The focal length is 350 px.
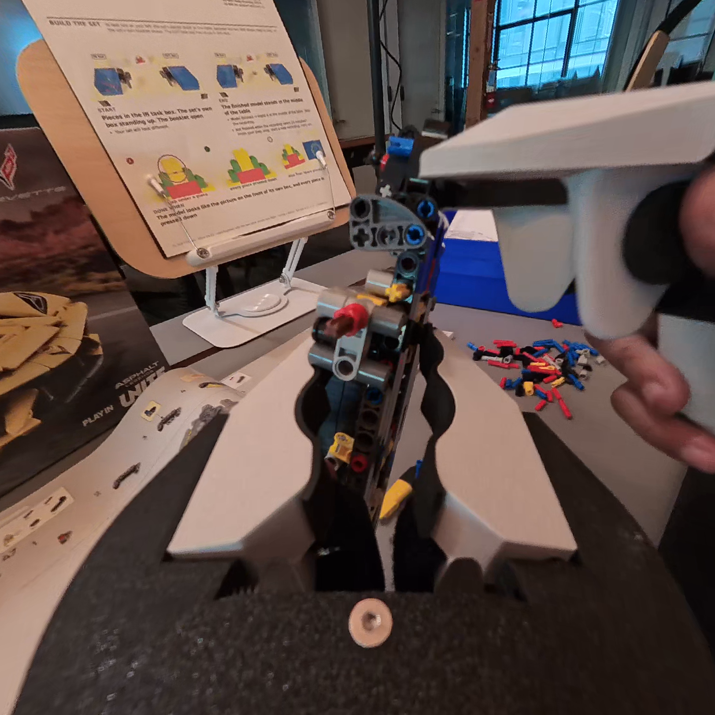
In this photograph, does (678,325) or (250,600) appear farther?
(678,325)

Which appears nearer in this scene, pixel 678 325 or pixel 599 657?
pixel 599 657

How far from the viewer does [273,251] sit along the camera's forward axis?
9.565 ft

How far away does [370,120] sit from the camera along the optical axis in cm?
469.7

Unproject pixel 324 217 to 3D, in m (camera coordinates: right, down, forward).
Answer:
(-0.044, -0.196, 0.517)

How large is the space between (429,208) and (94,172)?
17.04 inches

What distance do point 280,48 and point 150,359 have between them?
17.57 inches

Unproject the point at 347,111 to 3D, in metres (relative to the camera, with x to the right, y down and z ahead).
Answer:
(-0.094, -2.956, 4.466)

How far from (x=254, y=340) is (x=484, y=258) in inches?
13.36

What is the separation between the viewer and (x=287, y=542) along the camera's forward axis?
0.218ft

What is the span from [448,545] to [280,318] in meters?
0.529

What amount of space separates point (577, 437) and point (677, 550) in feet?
0.372

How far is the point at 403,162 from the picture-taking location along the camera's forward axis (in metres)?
0.107

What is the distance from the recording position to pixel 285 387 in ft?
0.344

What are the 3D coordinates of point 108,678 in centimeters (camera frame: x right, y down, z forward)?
(-3.3, 4.2, 4.7)

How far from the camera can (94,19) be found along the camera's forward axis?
15.64 inches

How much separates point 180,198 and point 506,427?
0.467 metres

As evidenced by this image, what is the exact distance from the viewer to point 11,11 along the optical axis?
2.846m

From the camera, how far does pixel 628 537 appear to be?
6.1cm

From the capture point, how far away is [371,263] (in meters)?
0.749
